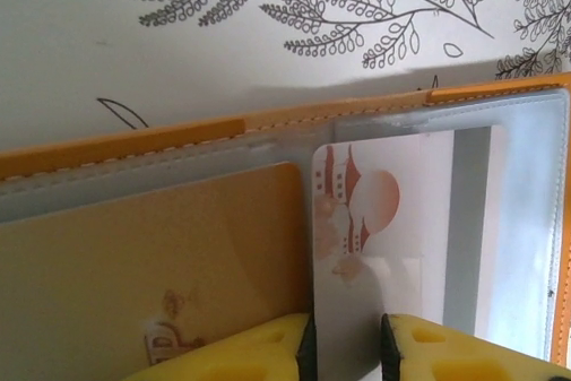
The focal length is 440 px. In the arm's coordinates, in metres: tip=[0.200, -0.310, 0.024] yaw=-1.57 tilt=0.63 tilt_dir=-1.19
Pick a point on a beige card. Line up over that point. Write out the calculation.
Beige card: at (92, 293)
Going straight down, the gripper lands at: (349, 333)
Gap right in the image ≈ -0.046 m
Gap up in the image ≈ 0.023 m
Image right, in the arm's axes = (cos(yaw), sin(yaw)) = (cos(-1.57), sin(-1.57)) = (0.001, -1.000)
Image up, in the arm's axes = (-sin(yaw), cos(yaw)) = (1.000, 0.001)
Move = gap right × image right + gap up × image up = -0.046 × (0.001, -1.000) + 0.023 × (1.000, 0.001) = (0.023, 0.046) m
Target = tip + move = (0.200, -0.310) + (0.023, 0.046) = (0.223, -0.264) m
Distance to move = √(0.023² + 0.046²) = 0.051 m
Lined up to begin with (within 0.02 m)? 0.051 ≥ 0.02, so no
